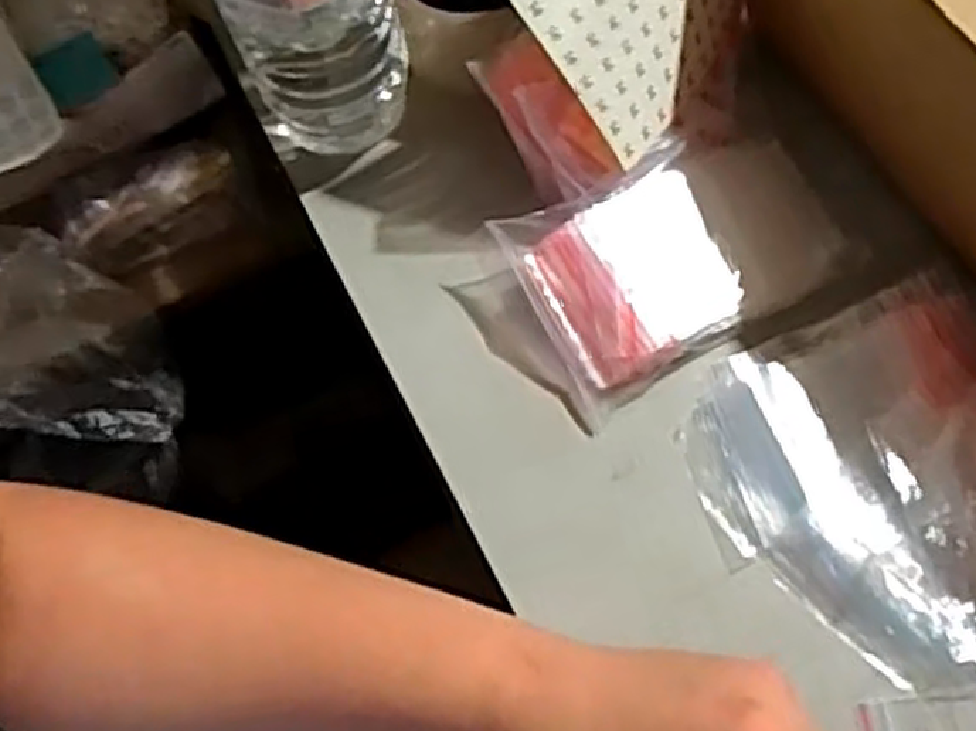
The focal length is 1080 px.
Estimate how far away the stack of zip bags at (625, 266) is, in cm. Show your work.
Opposite edges: (490, 352), (794, 163)
Real size ≈ 15.0 cm
Size in the image = √((794 − 490)² + (352 − 163)²) = 358 px
Distance from the camera = focal length × real size / size in the image = 1080 × 15.0 / 358 = 45.3 cm
